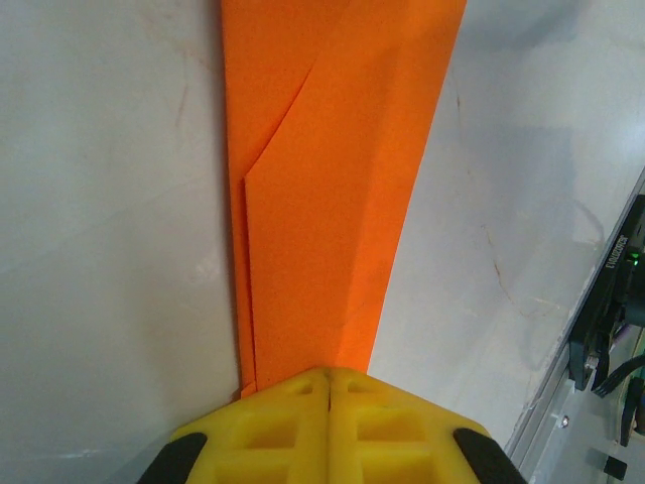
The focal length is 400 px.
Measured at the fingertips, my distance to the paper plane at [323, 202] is 4.5 cm.
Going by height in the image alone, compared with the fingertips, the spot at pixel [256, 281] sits higher.
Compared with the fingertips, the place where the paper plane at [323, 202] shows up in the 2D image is higher.
